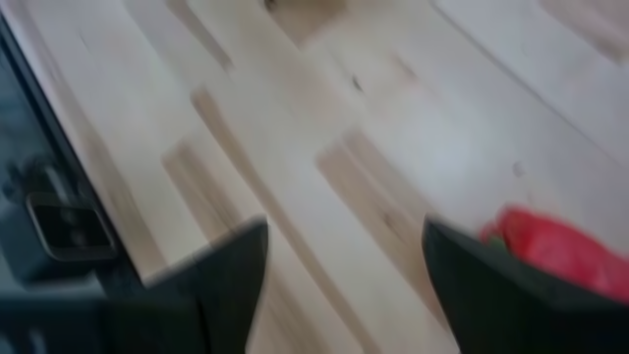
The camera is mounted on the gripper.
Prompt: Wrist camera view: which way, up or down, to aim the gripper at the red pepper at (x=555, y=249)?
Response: down

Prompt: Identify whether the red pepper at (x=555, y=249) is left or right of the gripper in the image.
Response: right

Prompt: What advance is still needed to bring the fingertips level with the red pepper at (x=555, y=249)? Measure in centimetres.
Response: 1.4

